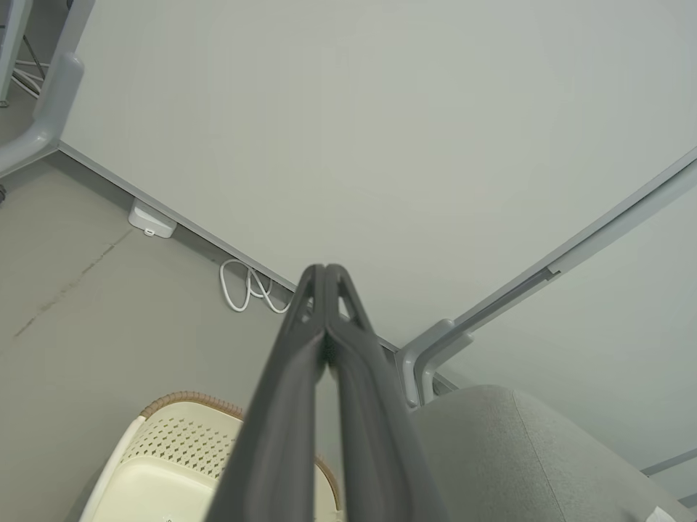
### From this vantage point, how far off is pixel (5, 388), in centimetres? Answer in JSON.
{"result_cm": 41.9}

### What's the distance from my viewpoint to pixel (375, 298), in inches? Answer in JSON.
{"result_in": 34.1}

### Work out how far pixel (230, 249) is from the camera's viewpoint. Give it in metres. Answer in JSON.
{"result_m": 0.775}

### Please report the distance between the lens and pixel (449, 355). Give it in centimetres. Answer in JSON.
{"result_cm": 98.5}

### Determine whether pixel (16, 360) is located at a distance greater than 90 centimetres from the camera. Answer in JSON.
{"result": false}

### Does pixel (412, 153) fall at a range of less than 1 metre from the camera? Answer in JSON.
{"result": true}

